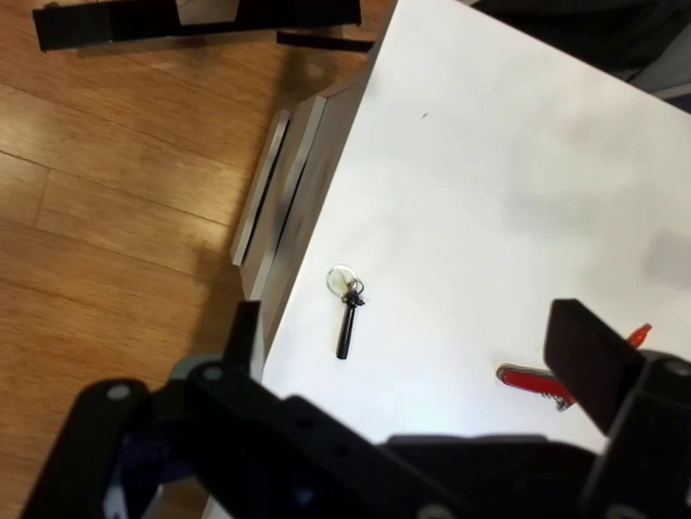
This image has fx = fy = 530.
Estimate the real-world distance between the spot at pixel (399, 86) and the spot at pixel (343, 161).
It comes to 8.9 cm.
Estimate the real-world distance between the spot at pixel (81, 199) and the spot at pixel (11, 458).
It comes to 67.2 cm.
Estimate the real-world distance between the spot at pixel (22, 364) and the spot at pixel (68, 348).
It comes to 11.3 cm.
What is the depth value of the spot at pixel (343, 161)?
Roughly 51.5 cm from the viewpoint.
the depth at the spot at pixel (68, 348)?
Close to 123.0 cm.
what depth is the spot at pixel (22, 364) at
The depth is 121.2 cm.
Tell which is farther away: the spot at pixel (11, 458) or the spot at pixel (322, 305).
That's the spot at pixel (11, 458).
